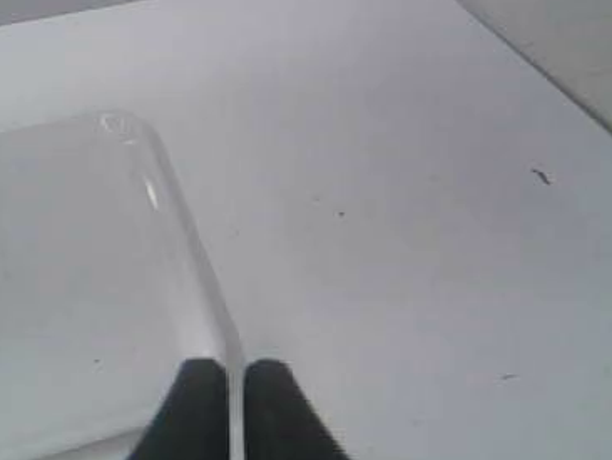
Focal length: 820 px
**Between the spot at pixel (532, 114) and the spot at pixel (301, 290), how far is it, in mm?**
185 millimetres

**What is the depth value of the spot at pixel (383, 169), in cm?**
43.9 centimetres

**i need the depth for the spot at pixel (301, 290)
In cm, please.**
36.8 centimetres

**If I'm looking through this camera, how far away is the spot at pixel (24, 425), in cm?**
30.7 centimetres

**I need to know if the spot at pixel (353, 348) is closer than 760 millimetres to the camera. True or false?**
True

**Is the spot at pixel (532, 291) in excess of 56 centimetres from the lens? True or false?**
False

